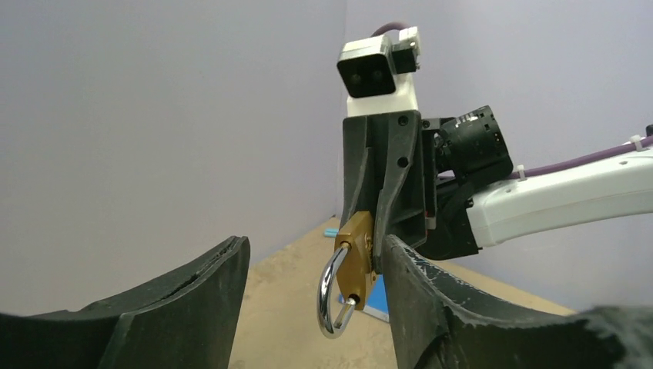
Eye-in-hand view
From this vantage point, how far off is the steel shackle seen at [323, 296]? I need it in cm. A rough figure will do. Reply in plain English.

Along the camera's viewing axis, the steel shackle seen at [323, 296] is 16 cm out.

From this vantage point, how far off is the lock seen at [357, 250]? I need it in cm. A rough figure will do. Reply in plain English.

Along the camera's viewing axis, the lock seen at [357, 250] is 18 cm out.

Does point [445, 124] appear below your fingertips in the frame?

No.

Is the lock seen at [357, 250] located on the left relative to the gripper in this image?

No.

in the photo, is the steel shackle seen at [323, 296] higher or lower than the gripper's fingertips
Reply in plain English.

In the photo, the steel shackle seen at [323, 296] appears lower than the gripper's fingertips.

